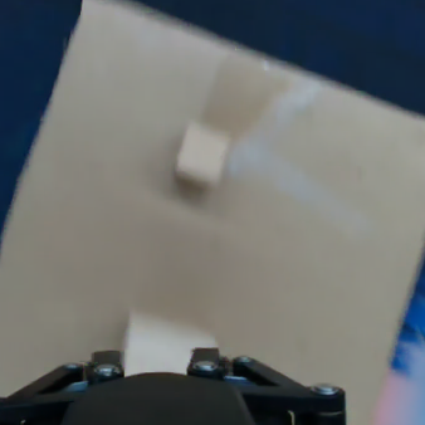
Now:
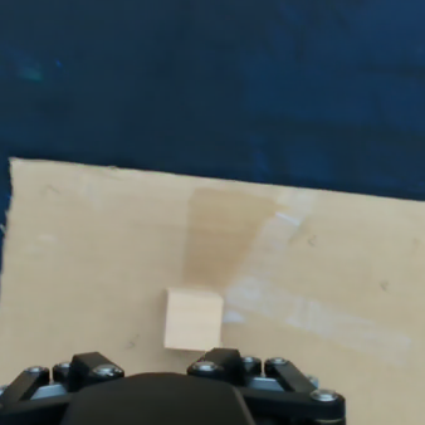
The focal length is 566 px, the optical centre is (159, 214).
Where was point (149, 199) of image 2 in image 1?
[188, 53]
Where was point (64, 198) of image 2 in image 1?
[120, 34]
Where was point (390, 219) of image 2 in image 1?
[377, 119]
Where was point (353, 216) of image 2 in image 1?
[349, 110]
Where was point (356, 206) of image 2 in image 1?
[353, 102]
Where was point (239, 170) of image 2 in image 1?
[266, 49]
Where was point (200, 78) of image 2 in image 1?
out of view
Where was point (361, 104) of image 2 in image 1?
[377, 22]
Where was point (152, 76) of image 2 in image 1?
out of view
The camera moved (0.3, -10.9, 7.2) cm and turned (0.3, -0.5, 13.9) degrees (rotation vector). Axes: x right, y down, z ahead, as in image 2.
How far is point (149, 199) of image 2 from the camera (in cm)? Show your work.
In image 1: (188, 53)
Lens distortion: small
Corrected for the turn = (188, 53) rotated by (-0.3, 0.5, -13.9) degrees = (154, 53)
Disparity in y = 53 - 199 = -146 px
Pixels from centre = 53 - 214 = -161 px
Depth = (focal length × move down - pixels from centre × move ahead) / disparity = (566 × (-10.9) - (-161) × 7.2) / (-146) = (-6169.4 - (-1159.2)) / (-146) = -5010.2 / (-146) = 34.3 cm
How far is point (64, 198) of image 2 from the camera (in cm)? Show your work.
In image 1: (120, 34)
Lens distortion: small
Corrected for the turn = (120, 34) rotated by (-0.3, 0.5, -13.9) degrees = (83, 51)
Disparity in y = 51 - 198 = -147 px
Pixels from centre = 51 - 214 = -163 px
Depth = (focal length × move down - pixels from centre × move ahead) / disparity = (566 × (-10.9) - (-163) × 7.2) / (-147) = (-6169.4 - (-1173.6)) / (-147) = -4995.8 / (-147) = 34.0 cm
